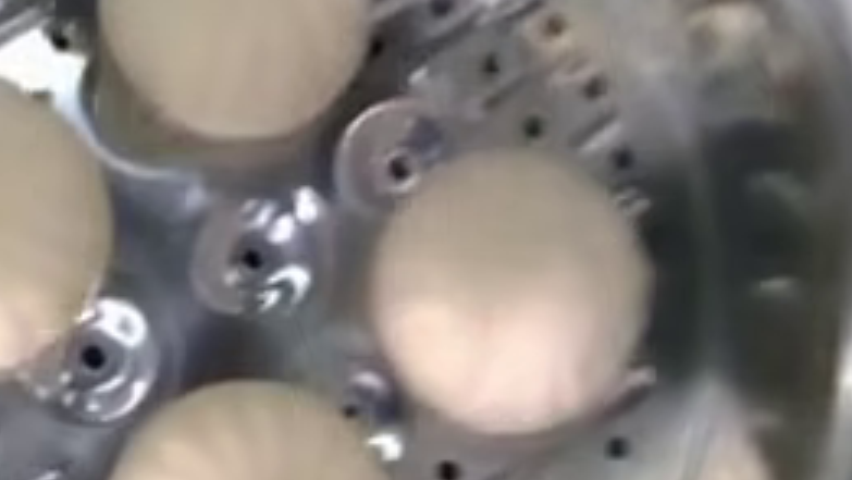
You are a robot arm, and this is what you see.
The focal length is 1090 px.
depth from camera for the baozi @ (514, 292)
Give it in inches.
About 10.6 inches from the camera.
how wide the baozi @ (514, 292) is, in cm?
7.3 centimetres or so.
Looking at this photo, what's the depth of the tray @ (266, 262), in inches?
I'd say 12.0 inches.
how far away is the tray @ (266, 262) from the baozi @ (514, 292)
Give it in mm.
It's about 72 millimetres.
